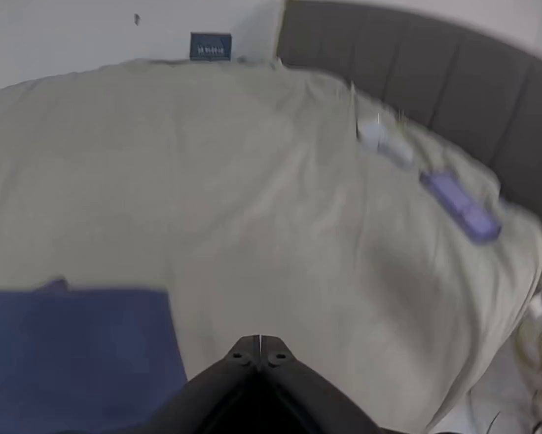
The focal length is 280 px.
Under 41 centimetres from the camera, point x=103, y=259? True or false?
true
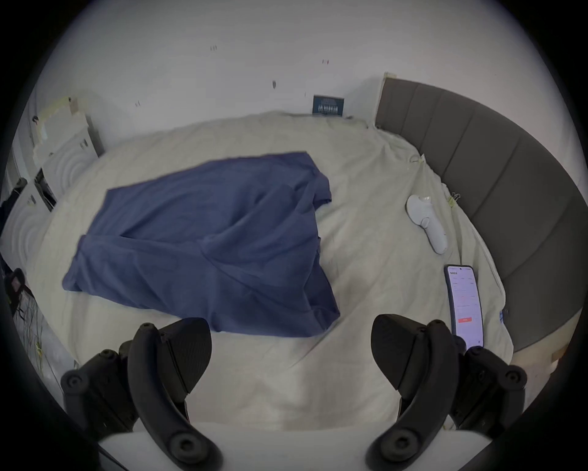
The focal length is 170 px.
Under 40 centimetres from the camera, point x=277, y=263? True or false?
true
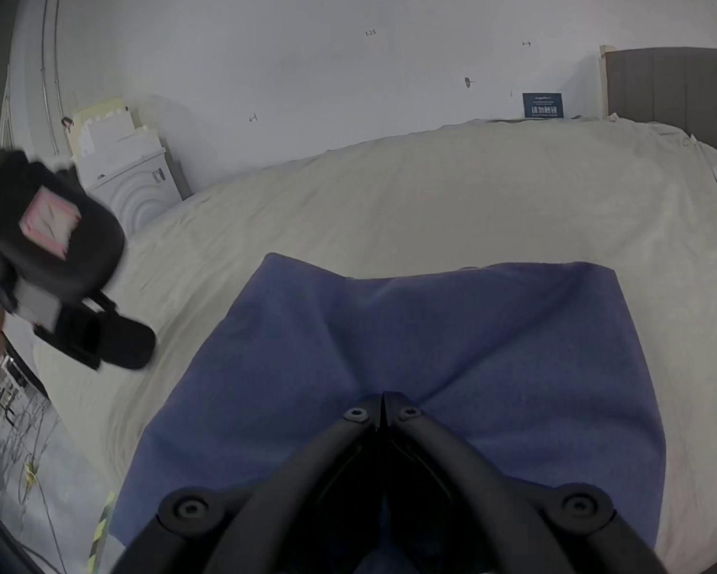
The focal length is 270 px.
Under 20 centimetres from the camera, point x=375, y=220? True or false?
false
